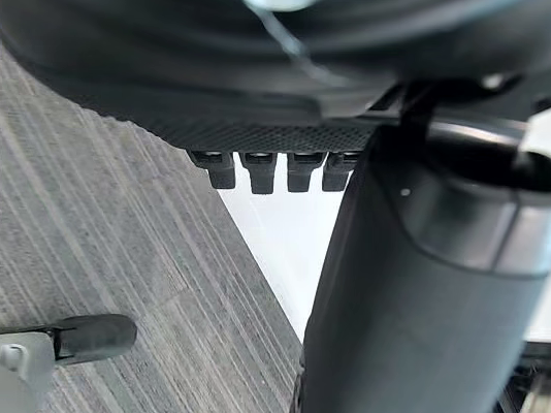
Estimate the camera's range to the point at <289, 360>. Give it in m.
The estimated depth of the point at <289, 360> from the camera is 0.667 m.
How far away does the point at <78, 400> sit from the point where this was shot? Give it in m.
The distance between the lens and the point at <78, 400> is 0.479 m.
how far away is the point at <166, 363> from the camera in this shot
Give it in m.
In camera coordinates, the point at <166, 363> has a depth of 0.549 m.
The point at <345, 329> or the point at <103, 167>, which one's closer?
When the point at <103, 167> and the point at <345, 329> are compared by distance to the camera, the closer is the point at <345, 329>.
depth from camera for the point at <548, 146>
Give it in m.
The camera depth at the point at <548, 146> is 0.241 m.
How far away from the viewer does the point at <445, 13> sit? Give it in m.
The z-distance from the camera to the point at <445, 13> is 0.040 m.
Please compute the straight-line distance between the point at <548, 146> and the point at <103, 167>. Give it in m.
Straight-line distance, the point at <548, 146> to the point at <103, 167>: 0.628 m.
